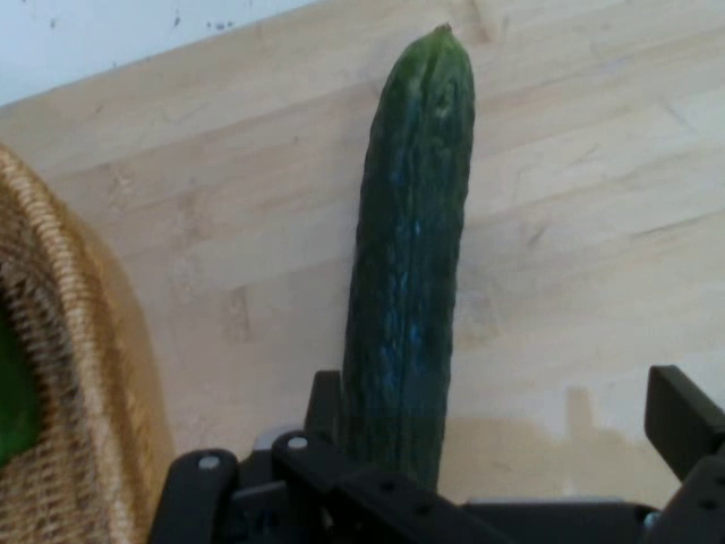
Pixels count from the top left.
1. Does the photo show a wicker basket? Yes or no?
Yes.
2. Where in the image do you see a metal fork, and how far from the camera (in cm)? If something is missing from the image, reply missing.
missing
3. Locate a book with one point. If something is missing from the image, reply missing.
missing
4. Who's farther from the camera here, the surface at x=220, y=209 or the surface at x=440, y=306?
It would be the surface at x=220, y=209.
